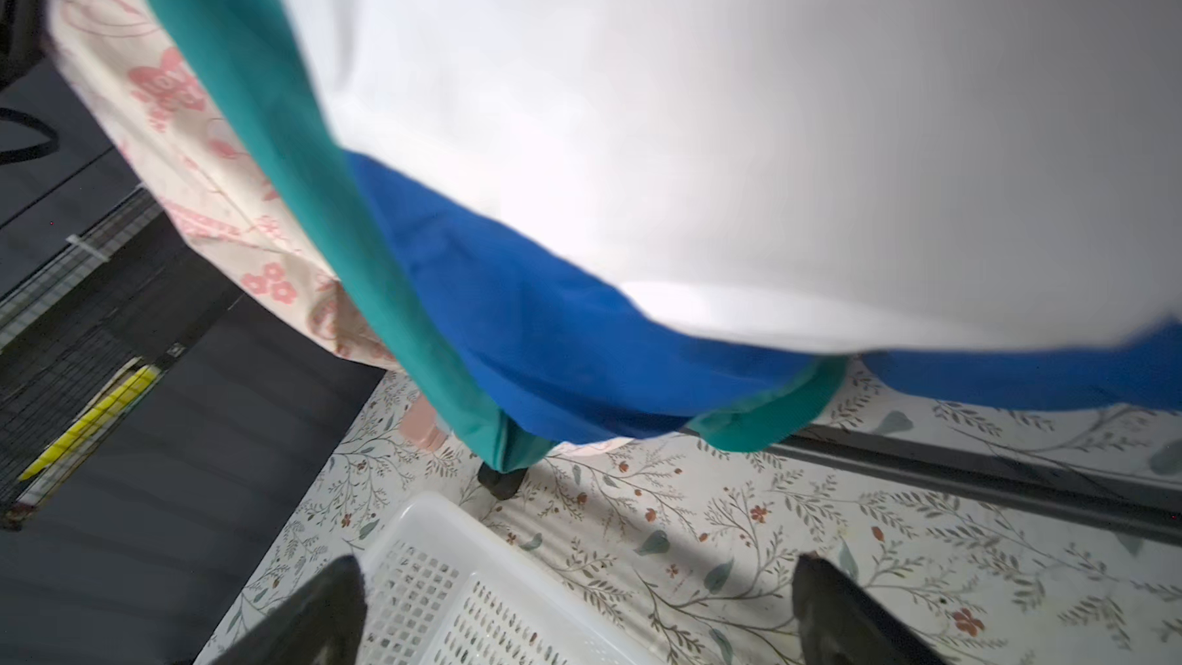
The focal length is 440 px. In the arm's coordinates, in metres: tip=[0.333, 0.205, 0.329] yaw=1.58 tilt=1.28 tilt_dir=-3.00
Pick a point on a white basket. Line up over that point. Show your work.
White basket: pixel (485, 650)
Where the gripper would land: below the image
Gap right in the image ≈ -0.247 m
Gap up in the image ≈ 0.064 m
Image right, in the arm's axes = (cos(yaw), sin(yaw)) = (cos(1.58), sin(1.58)) = (-0.009, 1.000)
Image up, in the arm's axes = (-sin(yaw), cos(yaw)) = (-1.000, -0.009)
Move = gap right * image right + gap up * image up = -0.247 * (-0.009, 1.000) + 0.064 * (-1.000, -0.009) = (-0.062, -0.248) m
New position = tip + move = (0.333, 0.205) + (-0.062, -0.248) = (0.271, -0.043) m
Length of the move = sqrt((-0.062)^2 + (-0.248)^2) = 0.256 m
Lined up to begin with (within 0.02 m)? 0.256 >= 0.02, so no
